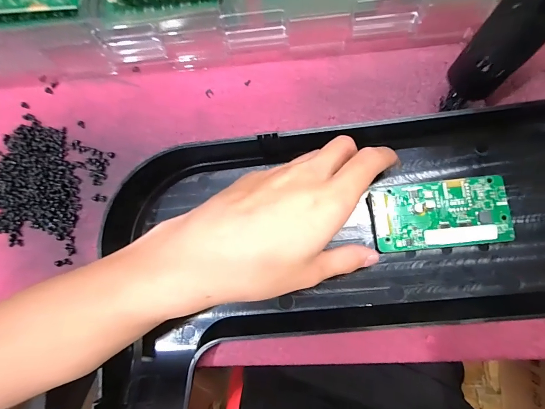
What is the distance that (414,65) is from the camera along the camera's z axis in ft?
0.896

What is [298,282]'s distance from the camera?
18.4cm

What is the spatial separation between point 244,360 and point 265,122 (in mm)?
188

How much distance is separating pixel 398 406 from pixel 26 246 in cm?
41.0

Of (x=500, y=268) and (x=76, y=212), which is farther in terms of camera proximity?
(x=76, y=212)

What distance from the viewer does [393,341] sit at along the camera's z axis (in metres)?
0.238

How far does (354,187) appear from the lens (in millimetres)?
189

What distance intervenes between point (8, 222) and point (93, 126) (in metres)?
0.106

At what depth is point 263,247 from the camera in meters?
0.168

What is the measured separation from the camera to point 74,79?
300 mm

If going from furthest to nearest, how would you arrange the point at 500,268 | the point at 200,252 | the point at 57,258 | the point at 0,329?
the point at 57,258 > the point at 500,268 > the point at 0,329 > the point at 200,252

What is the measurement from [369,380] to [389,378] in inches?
0.99

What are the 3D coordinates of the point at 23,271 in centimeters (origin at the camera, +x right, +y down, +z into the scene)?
(-20.4, 5.5, 27.1)

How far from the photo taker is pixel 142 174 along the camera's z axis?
9.39 inches

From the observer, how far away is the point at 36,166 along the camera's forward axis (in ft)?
0.919

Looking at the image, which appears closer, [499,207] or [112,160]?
[499,207]

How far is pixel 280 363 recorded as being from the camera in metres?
0.245

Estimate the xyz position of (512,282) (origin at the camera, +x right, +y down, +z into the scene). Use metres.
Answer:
(0.171, 0.056, 0.235)

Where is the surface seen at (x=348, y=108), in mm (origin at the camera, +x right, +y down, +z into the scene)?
(63, -79, 274)

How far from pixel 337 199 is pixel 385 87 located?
14.3cm

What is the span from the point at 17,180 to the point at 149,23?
0.562ft

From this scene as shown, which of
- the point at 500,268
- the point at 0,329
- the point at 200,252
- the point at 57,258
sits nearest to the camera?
the point at 200,252

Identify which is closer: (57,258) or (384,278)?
(384,278)
